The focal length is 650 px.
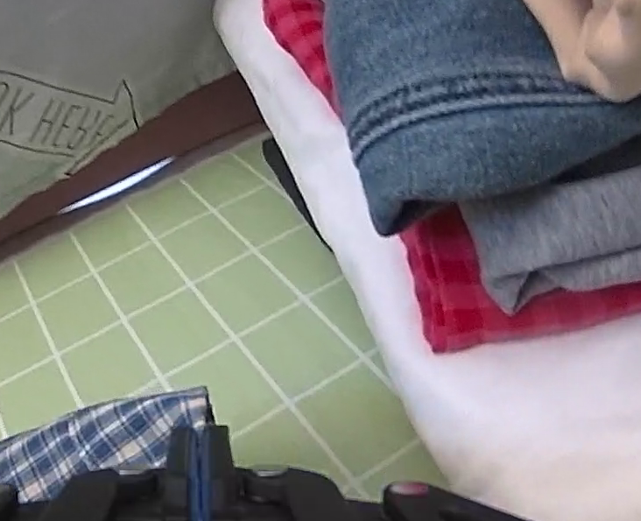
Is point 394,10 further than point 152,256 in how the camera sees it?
No

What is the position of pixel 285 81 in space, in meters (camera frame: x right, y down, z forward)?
(-0.014, -0.079, 0.283)

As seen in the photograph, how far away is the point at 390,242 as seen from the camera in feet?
0.724

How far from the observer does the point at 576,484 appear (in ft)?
0.544

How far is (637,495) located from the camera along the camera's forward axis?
158 millimetres

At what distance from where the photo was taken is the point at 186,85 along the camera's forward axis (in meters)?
0.371

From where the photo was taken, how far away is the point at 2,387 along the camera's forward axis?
0.933ft

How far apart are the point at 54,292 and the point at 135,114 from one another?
111mm

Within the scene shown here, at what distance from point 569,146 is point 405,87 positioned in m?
0.045

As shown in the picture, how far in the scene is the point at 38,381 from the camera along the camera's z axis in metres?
0.286

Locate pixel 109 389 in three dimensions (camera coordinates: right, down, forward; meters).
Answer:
(-0.094, 0.058, 0.280)

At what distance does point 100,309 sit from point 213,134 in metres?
0.141

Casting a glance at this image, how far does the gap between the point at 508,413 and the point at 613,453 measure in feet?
0.112

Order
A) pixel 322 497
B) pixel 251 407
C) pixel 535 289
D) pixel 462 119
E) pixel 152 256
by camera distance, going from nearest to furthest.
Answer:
1. pixel 322 497
2. pixel 462 119
3. pixel 535 289
4. pixel 251 407
5. pixel 152 256

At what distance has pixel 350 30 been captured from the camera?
0.181 meters

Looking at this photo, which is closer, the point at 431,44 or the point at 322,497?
the point at 322,497

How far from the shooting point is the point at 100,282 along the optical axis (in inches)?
13.18

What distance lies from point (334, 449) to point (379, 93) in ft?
0.462

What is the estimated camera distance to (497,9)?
168 millimetres

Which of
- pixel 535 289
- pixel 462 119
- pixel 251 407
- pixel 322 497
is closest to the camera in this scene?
pixel 322 497

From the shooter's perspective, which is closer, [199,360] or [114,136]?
[199,360]

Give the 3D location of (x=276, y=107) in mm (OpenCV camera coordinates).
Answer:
(-19, -70, 293)

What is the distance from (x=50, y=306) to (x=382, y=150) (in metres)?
0.230
